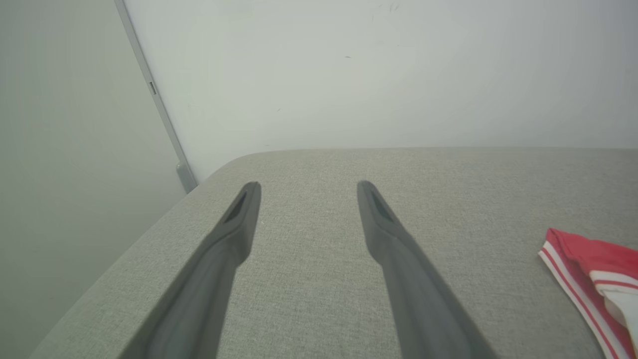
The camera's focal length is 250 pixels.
Prompt: Is pixel (507, 296) more remote from the camera than pixel (430, 190)? Answer yes or no.
Response: No

Prompt: Is pixel (112, 330) more remote from the camera than pixel (105, 136)? Answer yes or no.
Response: No

Prompt: Is pixel (339, 81) more remote from the camera than pixel (93, 338)? Answer yes or no.
Response: Yes

Prompt: For this image, determine the depth of pixel (157, 45).
Response: 709 mm

Prompt: How far apart are pixel (157, 45) and pixel (507, 296) in real space, point to point?
Response: 959 mm

Prompt: How distant is pixel (93, 338) from pixel (112, 330)?
Response: 19 mm

Prompt: What's the as-the-crow-flies distance from pixel (339, 81) to pixel (430, 190)?
Response: 415 mm

